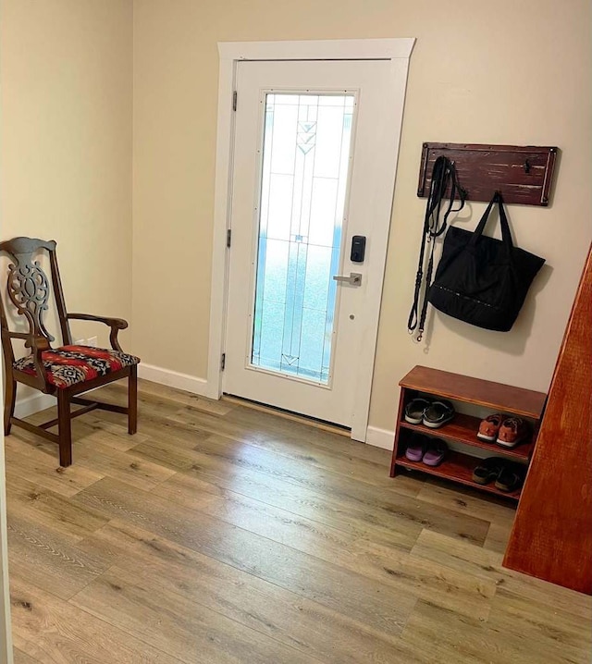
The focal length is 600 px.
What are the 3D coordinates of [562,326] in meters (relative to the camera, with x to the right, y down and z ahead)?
(1.21, -0.02, 2.74)

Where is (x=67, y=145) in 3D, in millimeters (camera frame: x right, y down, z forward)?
(-1226, -1002, 3250)

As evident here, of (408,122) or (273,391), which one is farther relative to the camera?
(273,391)

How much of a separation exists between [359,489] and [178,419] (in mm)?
1157

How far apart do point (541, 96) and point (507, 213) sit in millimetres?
505

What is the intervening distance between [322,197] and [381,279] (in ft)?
1.76

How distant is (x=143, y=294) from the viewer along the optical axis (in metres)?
3.87

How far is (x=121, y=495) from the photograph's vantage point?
265 cm

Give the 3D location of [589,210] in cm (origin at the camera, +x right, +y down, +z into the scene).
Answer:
(126, -52, 260)

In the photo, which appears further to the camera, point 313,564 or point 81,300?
point 81,300

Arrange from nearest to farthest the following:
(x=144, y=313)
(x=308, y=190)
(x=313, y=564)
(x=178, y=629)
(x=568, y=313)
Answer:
(x=178, y=629) → (x=313, y=564) → (x=568, y=313) → (x=308, y=190) → (x=144, y=313)

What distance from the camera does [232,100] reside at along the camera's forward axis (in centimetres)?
329

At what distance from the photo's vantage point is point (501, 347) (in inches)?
114

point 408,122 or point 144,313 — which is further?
point 144,313

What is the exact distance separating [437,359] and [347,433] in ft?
2.28

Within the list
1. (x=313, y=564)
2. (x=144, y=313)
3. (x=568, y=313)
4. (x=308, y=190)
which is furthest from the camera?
(x=144, y=313)

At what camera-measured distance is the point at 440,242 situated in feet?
9.59

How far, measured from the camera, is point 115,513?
252 centimetres

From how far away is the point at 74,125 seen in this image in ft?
10.7

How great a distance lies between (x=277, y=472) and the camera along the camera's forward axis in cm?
295

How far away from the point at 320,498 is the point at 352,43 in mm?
2176

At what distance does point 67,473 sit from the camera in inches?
110

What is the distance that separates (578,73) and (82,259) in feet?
8.81
